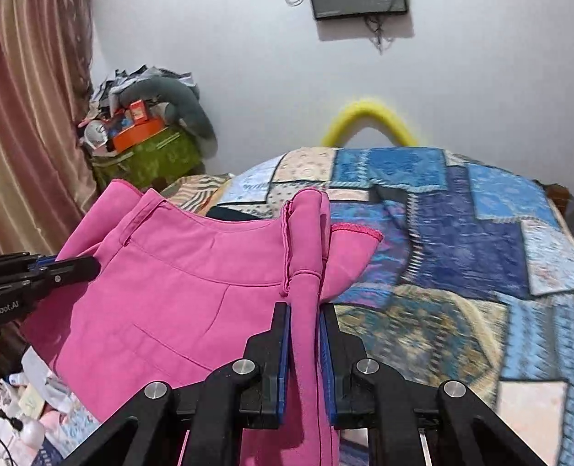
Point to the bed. [469, 261]
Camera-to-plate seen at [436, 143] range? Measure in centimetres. no plate visible
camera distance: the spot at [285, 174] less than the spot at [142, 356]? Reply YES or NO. NO
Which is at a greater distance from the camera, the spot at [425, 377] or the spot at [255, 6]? the spot at [255, 6]
